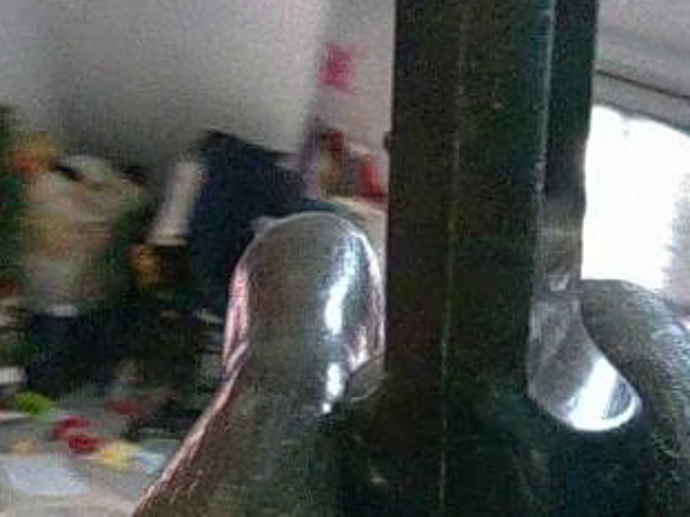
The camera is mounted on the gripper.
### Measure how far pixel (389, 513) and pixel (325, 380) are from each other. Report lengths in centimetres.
1.3 centimeters.

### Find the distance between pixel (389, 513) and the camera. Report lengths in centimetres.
6.4 centimeters.

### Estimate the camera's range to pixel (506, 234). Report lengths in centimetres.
5.8 centimeters.

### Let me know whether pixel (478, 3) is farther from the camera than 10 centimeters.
No.

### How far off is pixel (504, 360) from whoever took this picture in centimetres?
5.9 centimeters.

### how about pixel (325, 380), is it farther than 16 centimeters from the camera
No.

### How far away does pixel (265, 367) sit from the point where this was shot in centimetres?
7.4 centimeters.

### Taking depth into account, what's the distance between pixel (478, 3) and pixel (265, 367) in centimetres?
3.3 centimeters.

